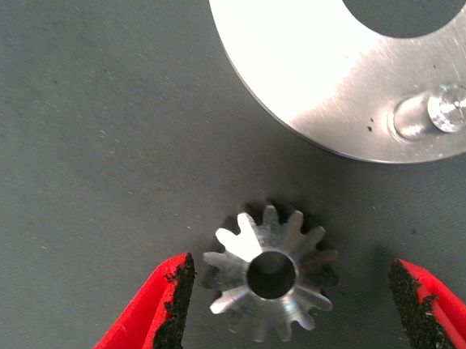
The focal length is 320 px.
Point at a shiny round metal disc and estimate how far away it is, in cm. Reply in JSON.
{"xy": [334, 78], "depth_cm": 11.1}
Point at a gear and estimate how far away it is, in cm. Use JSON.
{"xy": [269, 265], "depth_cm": 10.8}
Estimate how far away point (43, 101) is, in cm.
11.2
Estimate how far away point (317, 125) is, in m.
0.112
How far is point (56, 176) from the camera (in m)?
0.114
